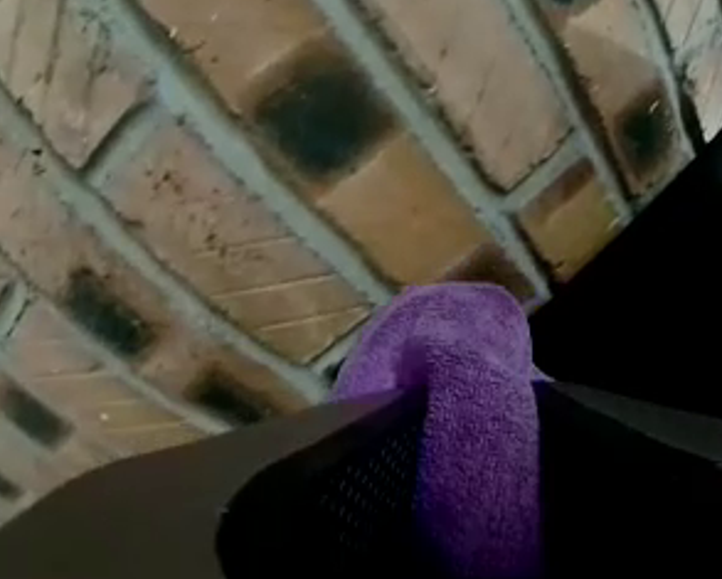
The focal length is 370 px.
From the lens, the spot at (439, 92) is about 12.3 centimeters away.
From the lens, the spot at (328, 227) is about 15.0 centimeters away.
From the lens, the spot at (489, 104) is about 12.7 centimeters away.
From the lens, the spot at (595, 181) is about 14.9 centimeters away.
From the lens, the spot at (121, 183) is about 13.4 centimeters away.
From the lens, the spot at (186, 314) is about 16.6 centimeters away.
